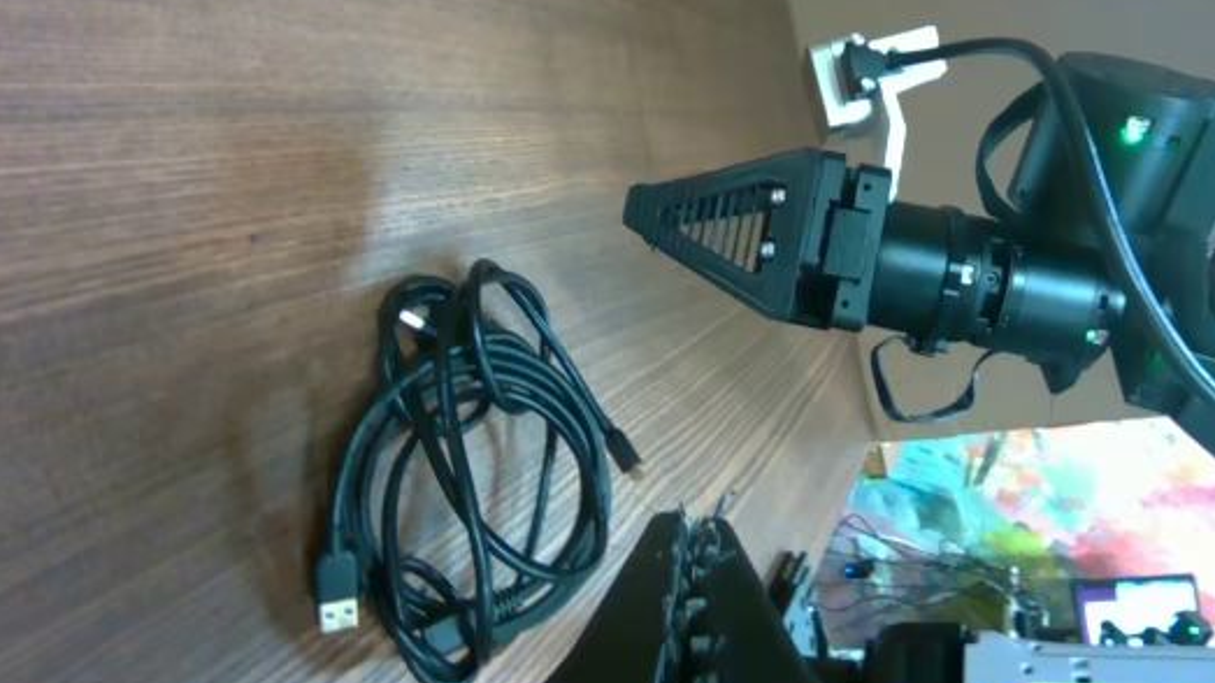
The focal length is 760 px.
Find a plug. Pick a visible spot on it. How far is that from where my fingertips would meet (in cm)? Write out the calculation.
Where the fingertips would meet: pixel (690, 550), depth ≈ 9.5 cm
Plug: pixel (338, 584), depth ≈ 25.5 cm
Ahead = object depth - fingertip depth = 25.5 - 9.5 = 16.0 cm
Right of the fingertips ≈ -12.2 cm
Down from the fingertips ≈ 6.9 cm
Straight-line distance = √(ahead² + right² + down²) = √(16.0² + (-12.2)² + 6.9²) = 21.3 cm
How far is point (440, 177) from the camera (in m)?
0.348
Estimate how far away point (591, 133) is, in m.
0.474
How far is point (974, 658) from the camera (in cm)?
46.3
